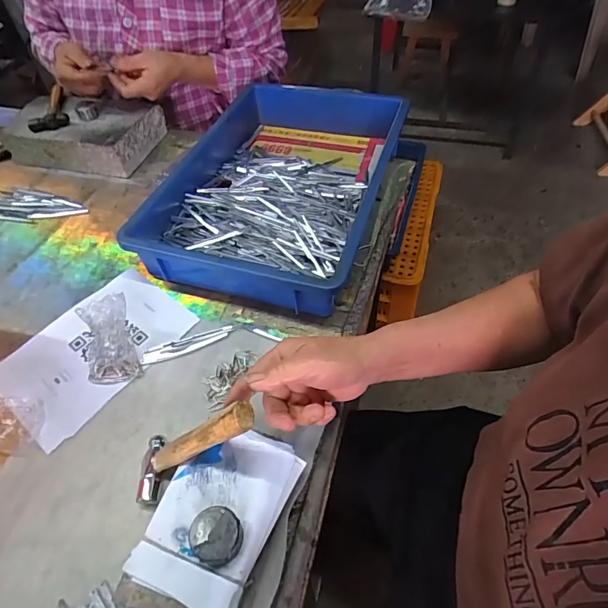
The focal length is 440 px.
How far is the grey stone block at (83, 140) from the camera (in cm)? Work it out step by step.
Opposite edges: (8, 125), (158, 143)
Actual size across the line of sight ≈ 27.8 cm
Apparent size = √((158 - 8)² + (143 - 125)²) = 151 px
Distance from the camera = focal length × actual size / apparent size = 440 × 27.8 / 151 = 81.0 cm
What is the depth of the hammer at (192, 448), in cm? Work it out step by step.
Opposite edges: (136, 500), (253, 408)
Actual size across the line of sight ≈ 12.8 cm
Apparent size = √((253 - 136)² + (500 - 408)²) = 149 px
Distance from the camera = focal length × actual size / apparent size = 440 × 12.8 / 149 = 37.8 cm
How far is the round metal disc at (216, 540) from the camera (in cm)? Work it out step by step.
Opposite edges: (214, 505), (214, 568)
Actual size across the line of sight ≈ 4.9 cm
Apparent size = 568 - 505 = 63 px
Distance from the camera = focal length × actual size / apparent size = 440 × 4.9 / 63 = 34.2 cm
